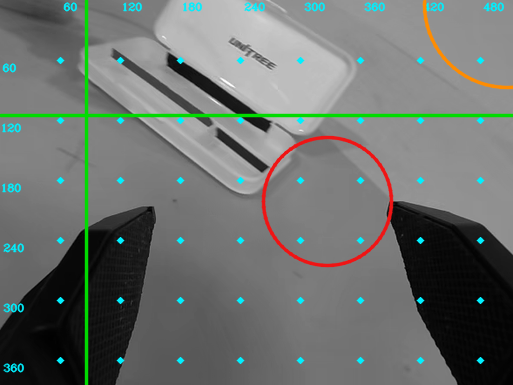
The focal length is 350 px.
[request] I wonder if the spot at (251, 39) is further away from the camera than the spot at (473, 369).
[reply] yes
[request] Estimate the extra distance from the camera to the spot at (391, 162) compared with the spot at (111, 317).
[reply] roughly 297 millimetres
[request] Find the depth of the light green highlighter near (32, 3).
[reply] roughly 312 millimetres
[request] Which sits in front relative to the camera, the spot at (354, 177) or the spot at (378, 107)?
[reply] the spot at (354, 177)
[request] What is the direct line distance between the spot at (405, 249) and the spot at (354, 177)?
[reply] roughly 241 millimetres
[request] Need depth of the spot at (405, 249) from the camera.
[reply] roughly 94 millimetres
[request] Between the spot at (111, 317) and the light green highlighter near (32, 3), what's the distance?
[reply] roughly 367 millimetres
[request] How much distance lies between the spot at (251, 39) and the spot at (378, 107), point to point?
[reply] roughly 213 millimetres
